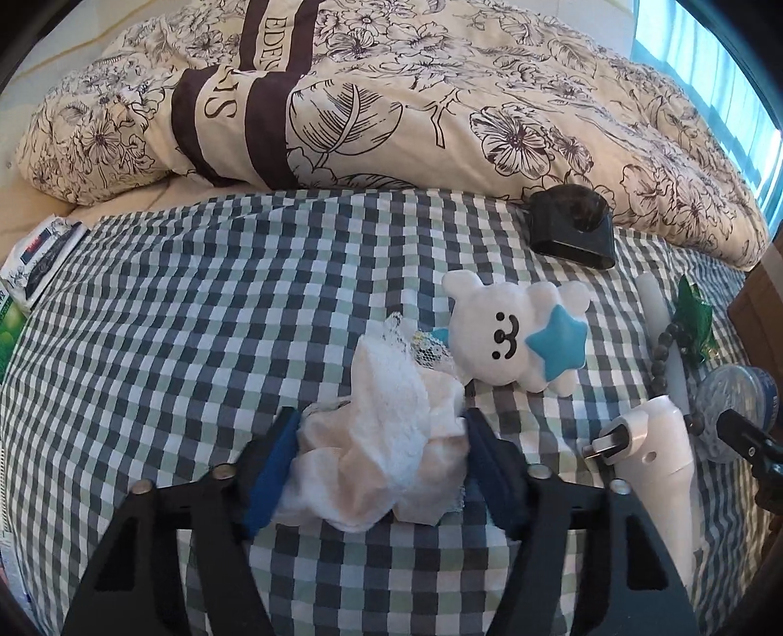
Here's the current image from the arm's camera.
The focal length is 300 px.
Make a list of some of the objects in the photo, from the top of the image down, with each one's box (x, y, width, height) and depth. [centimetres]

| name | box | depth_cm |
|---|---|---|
| black plastic object | [529, 184, 87, 86] | 17.5 |
| white bear toy | [442, 270, 149, 127] | 10.7 |

